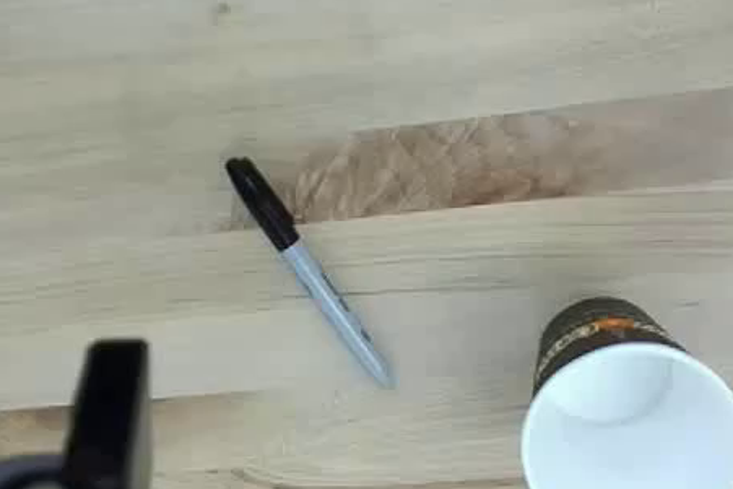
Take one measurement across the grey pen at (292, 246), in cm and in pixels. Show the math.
Actual size ≈ 13.8 cm
Edge pixels: (232, 160), (391, 386)
Size in pixels = sqrt((391 - 232)^2 + (386 - 160)^2) = 276 px
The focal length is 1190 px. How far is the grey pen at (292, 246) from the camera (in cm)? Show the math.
Distance from the camera = focal length * actual size / size in pixels = 1190 * 13.8 / 276 = 59.5 cm
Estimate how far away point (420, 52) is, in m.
0.55
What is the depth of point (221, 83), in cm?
57.3
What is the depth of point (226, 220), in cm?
59.1
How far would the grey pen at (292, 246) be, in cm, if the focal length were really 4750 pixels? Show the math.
Distance from the camera = focal length * actual size / size in pixels = 4750 * 13.8 / 276 = 237.5 cm
